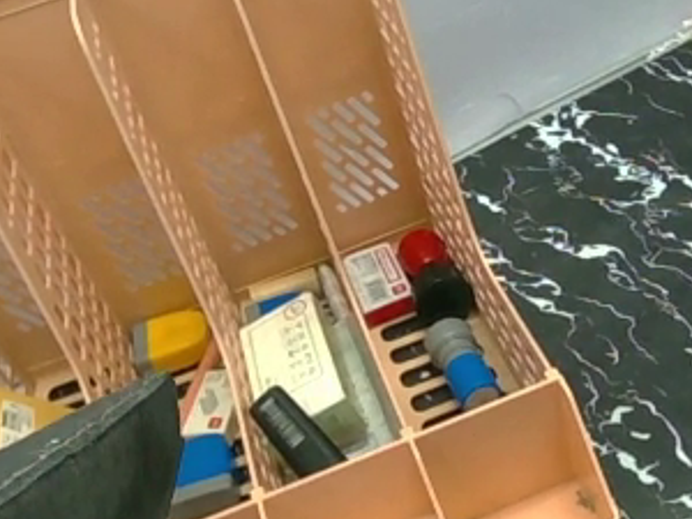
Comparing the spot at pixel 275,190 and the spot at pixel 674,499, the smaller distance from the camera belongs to the spot at pixel 674,499.
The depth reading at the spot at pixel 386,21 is 54.3 cm.
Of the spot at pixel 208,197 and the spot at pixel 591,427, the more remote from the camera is the spot at pixel 208,197.
